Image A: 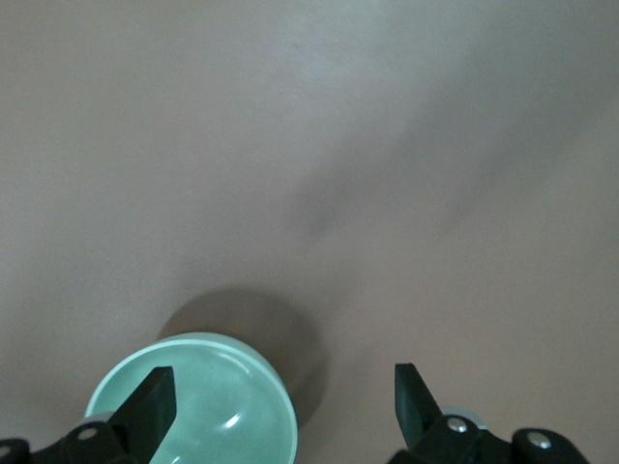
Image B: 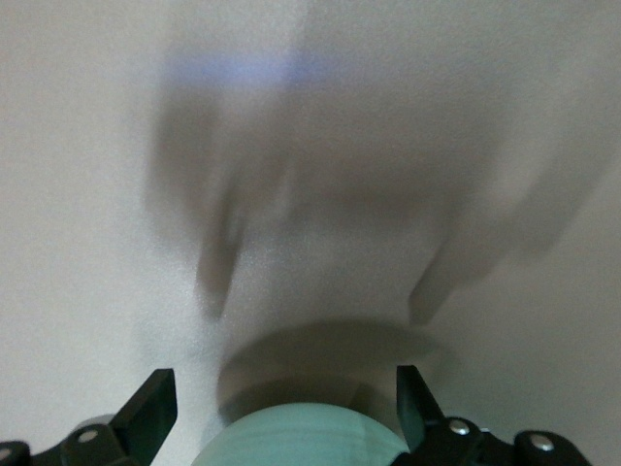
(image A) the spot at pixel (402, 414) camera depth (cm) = 14
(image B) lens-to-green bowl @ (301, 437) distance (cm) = 15
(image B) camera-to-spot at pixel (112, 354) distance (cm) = 18
